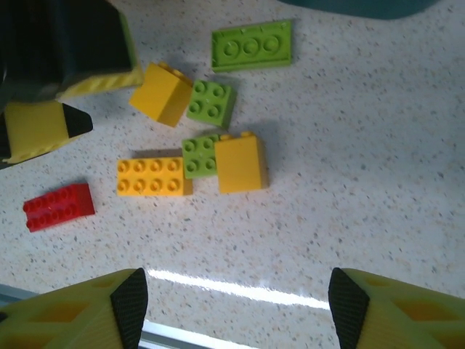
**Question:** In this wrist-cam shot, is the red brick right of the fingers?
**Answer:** No

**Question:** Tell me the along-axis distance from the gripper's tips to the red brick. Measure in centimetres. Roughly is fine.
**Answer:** That'd be 16 centimeters.

